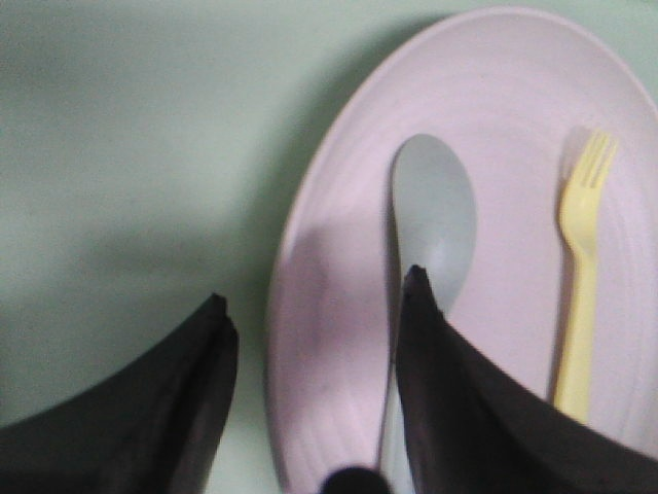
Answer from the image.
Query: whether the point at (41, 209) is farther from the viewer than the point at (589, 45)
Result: nope
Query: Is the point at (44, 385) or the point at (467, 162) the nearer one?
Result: Closer: the point at (44, 385)
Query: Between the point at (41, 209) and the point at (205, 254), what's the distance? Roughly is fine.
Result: It's about 0.04m.
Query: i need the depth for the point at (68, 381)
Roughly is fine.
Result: Estimated at 0.13m.
